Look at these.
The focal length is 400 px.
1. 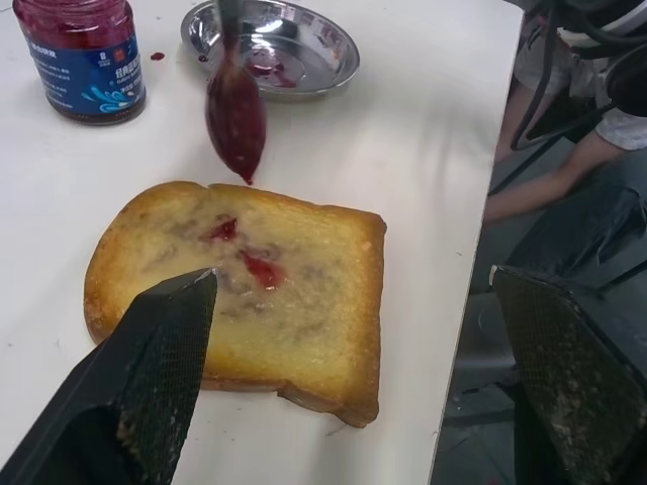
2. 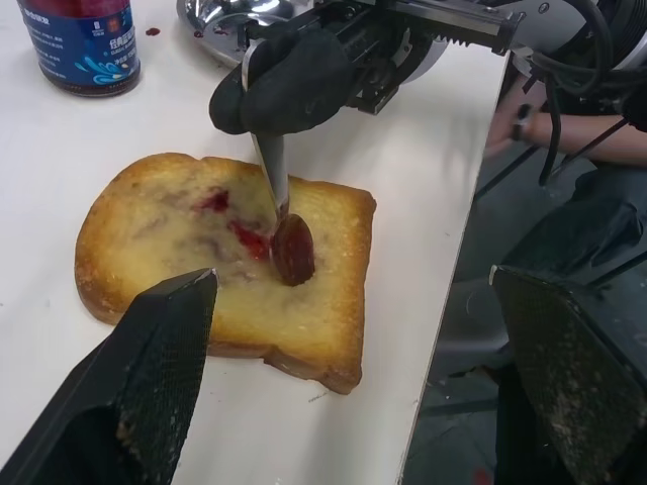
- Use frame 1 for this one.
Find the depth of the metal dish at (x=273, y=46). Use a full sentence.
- The camera sees the metal dish at (x=273, y=46) at a depth of 35.0 centimeters.
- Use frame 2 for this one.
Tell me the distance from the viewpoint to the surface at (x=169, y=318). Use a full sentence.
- From the lens, the surface at (x=169, y=318) is about 7.1 centimeters away.
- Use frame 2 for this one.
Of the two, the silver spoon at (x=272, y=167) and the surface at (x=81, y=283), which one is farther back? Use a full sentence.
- Out of the silver spoon at (x=272, y=167) and the surface at (x=81, y=283), the one further from the camera is the surface at (x=81, y=283).
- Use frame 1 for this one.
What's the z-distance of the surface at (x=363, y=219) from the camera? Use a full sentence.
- The depth at the surface at (x=363, y=219) is 22.8 centimeters.
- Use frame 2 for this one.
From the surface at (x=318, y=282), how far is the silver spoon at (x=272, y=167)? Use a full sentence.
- The segment joining the surface at (x=318, y=282) and the silver spoon at (x=272, y=167) has a length of 7.0 centimeters.
